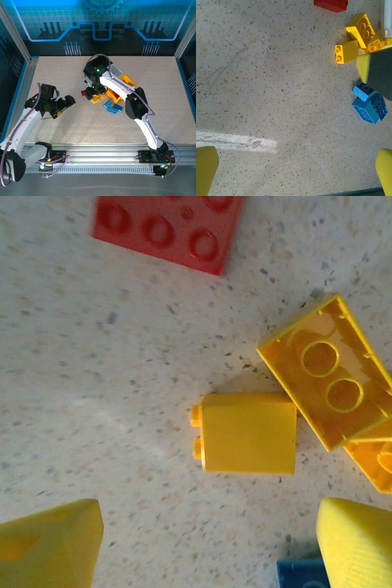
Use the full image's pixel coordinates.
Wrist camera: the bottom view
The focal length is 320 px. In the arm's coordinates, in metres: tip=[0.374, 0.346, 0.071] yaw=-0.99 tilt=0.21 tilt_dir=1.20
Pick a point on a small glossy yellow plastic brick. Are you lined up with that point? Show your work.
Small glossy yellow plastic brick: pixel (250, 432)
Where the gripper would land: (220, 450)
Error right in the picture ≈ 0.012 m
Error up in the picture ≈ 0.008 m
Picture right, in the arm's axes = (cos(yaw), sin(yaw)) = (cos(-0.99), sin(-0.99)) = (0.549, -0.836)
Picture up, in the arm's axes = (-sin(yaw), cos(yaw)) = (0.836, 0.549)
Move = error right · picture right + error up · picture up = 0.012 · (0.549, -0.836) + 0.008 · (0.836, 0.549) = (0.013, -0.006) m
Goal = tip + move = (0.374, 0.346) + (0.013, -0.006) = (0.387, 0.340) m
Length of the move = √(0.013² + (-0.006)²) = 0.014 m
Lined up (within 0.02 m)? 0.014 < 0.02, so yes
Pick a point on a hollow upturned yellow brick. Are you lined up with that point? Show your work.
Hollow upturned yellow brick: pixel (333, 372)
Where the gripper would land: (220, 450)
Error right in the picture ≈ 0.040 m
Error up in the picture ≈ 0.035 m
Picture right, in the arm's axes = (cos(yaw), sin(yaw)) = (cos(-0.99), sin(-0.99)) = (0.549, -0.836)
Picture up, in the arm's axes = (-sin(yaw), cos(yaw)) = (0.836, 0.549)
Move = error right · picture right + error up · picture up = 0.040 · (0.549, -0.836) + 0.035 · (0.836, 0.549) = (0.051, -0.014) m
Goal = tip + move = (0.374, 0.346) + (0.051, -0.014) = (0.425, 0.332) m
Length of the move = √(0.051² + (-0.014)²) = 0.053 m
Lined up (within 0.02 m)? 0.053 ≥ 0.02, so no
